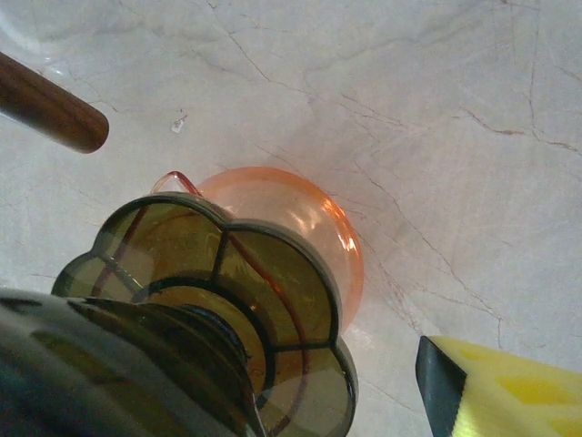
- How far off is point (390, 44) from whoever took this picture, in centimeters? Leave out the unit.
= 16.0
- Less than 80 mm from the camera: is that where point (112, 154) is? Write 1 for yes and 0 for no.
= 0
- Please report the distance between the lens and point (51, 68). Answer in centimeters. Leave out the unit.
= 19.9
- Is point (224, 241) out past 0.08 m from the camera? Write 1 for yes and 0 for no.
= 1
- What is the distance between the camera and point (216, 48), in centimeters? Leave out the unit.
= 17.8
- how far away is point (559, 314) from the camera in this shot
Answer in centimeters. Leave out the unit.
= 16.8
